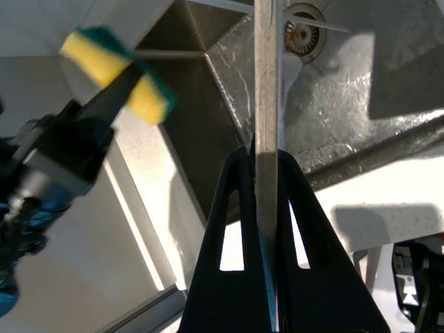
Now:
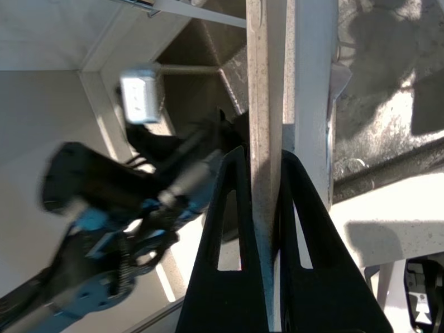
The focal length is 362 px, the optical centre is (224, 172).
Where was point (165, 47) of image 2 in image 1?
[147, 31]
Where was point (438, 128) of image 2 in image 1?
[426, 111]
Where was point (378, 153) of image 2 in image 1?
[366, 137]
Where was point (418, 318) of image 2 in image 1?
[405, 300]
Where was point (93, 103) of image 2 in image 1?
[75, 90]
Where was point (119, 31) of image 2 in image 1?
[99, 14]
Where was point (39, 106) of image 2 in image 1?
[19, 94]
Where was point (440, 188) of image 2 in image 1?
[427, 171]
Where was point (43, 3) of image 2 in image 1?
out of view
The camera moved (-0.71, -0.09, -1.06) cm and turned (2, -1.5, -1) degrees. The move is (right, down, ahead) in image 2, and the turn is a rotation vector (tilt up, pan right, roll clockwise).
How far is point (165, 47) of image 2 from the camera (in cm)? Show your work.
Same point in image 1: (147, 31)
Lens distortion: small
Corrected for the turn = (147, 31) rotated by (-2, 1.5, 1) degrees = (160, 45)
Disparity in x = 160 - 165 = -5 px, too small to triangulate
Estimated depth ≈ 73.7 cm
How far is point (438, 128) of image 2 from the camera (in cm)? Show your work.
Same point in image 1: (426, 111)
Lens distortion: small
Corrected for the turn = (426, 111) rotated by (-2, 1.5, 1) degrees = (438, 127)
Disparity in y = 127 - 128 = -1 px, too small to triangulate
Estimated depth ≈ 59.7 cm
